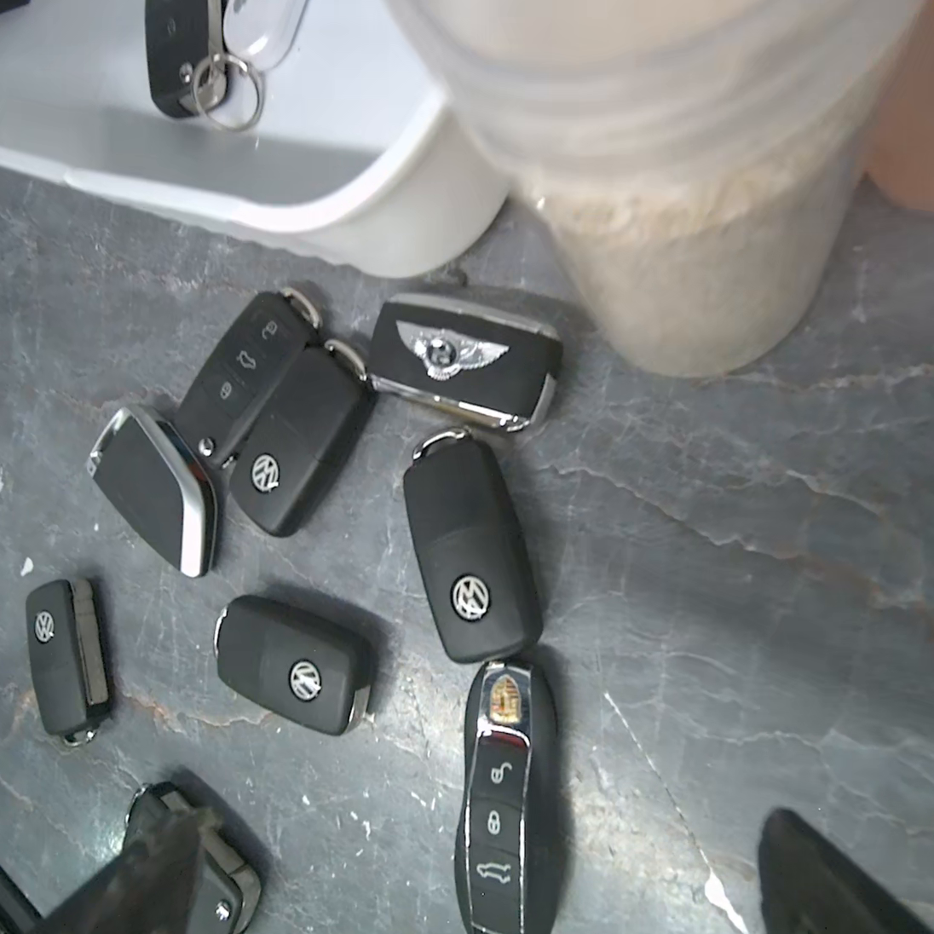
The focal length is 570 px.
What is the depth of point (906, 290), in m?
0.147
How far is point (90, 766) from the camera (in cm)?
26.6
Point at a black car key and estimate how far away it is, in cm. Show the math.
Pixel: (460, 510)
Opposite edges: (417, 559), (520, 531)
Apparent size = sqrt((520 - 417)^2 + (559 - 531)^2) = 107 px
Real size: about 3.4 cm
Distance = focal length * real size / apparent size = 570 * 3.4 / 107 = 18.1 cm
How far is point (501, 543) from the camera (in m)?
0.174
